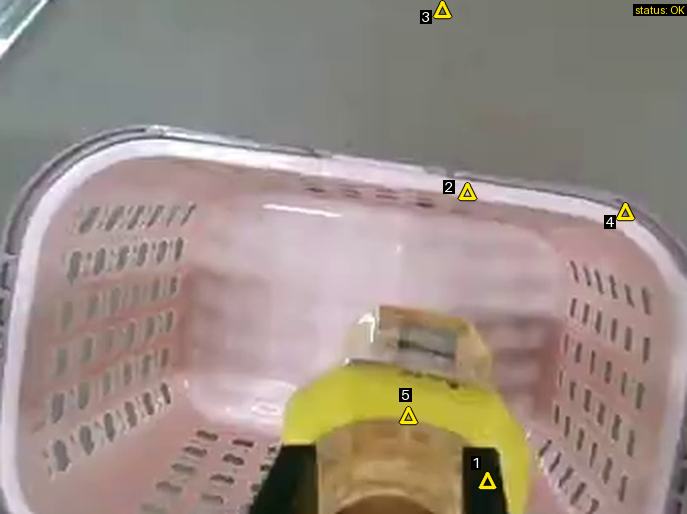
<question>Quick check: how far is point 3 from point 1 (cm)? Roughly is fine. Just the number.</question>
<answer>40</answer>
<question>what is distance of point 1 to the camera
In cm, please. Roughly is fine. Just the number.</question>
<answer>13</answer>
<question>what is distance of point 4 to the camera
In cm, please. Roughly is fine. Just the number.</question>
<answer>32</answer>
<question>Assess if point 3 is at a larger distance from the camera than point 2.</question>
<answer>Yes.</answer>
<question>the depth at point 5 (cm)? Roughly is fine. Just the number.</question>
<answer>18</answer>
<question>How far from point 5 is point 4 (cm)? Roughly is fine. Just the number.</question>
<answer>18</answer>
